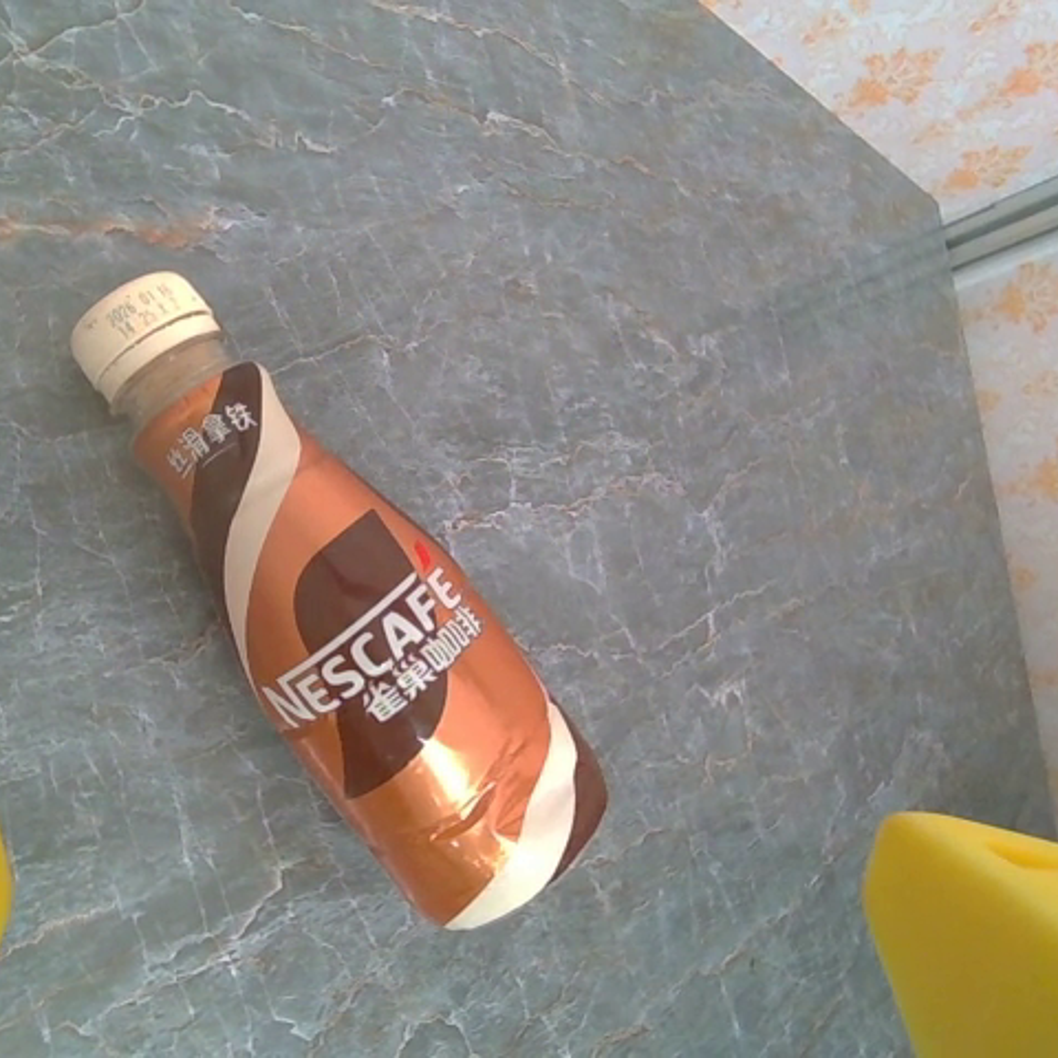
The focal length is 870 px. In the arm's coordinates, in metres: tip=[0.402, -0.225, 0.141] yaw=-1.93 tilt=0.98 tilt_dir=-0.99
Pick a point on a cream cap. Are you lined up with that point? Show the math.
Cream cap: pixel (153, 314)
Going straight down, the gripper lands at: (56, 818)
Offset right in the image: about -0.001 m
Offset up in the image: about 0.106 m
Image right, in the arm's axes = (cos(yaw), sin(yaw)) = (cos(-1.93), sin(-1.93)) = (-0.352, -0.936)
Image up, in the arm's axes = (-sin(yaw), cos(yaw)) = (0.936, -0.352)
Move = offset right * image right + offset up * image up = -0.001 * (-0.352, -0.936) + 0.106 * (0.936, -0.352) = (0.100, -0.036) m
New position = tip + move = (0.402, -0.225) + (0.100, -0.036) = (0.502, -0.261) m
Distance to move = sqrt(0.100^2 + (-0.036)^2) = 0.106 m
Lined up (within 0.02 m)? 0.106 >= 0.02, so no
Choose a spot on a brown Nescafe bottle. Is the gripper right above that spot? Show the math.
Brown Nescafe bottle: pixel (386, 673)
Going straight down, the gripper lands at: (56, 818)
Offset right in the image: about 0.048 m
Offset up in the image: about 0.030 m
Image right, in the arm's axes = (cos(yaw), sin(yaw)) = (cos(-1.93), sin(-1.93)) = (-0.352, -0.936)
Image up, in the arm's axes = (-sin(yaw), cos(yaw)) = (0.936, -0.352)
Move = offset right * image right + offset up * image up = 0.048 * (-0.352, -0.936) + 0.030 * (0.936, -0.352) = (0.011, -0.055) m
New position = tip + move = (0.402, -0.225) + (0.011, -0.055) = (0.413, -0.280) m
Distance to move = sqrt(0.011^2 + (-0.055)^2) = 0.056 m
Lined up (within 0.02 m)? 0.056 >= 0.02, so no
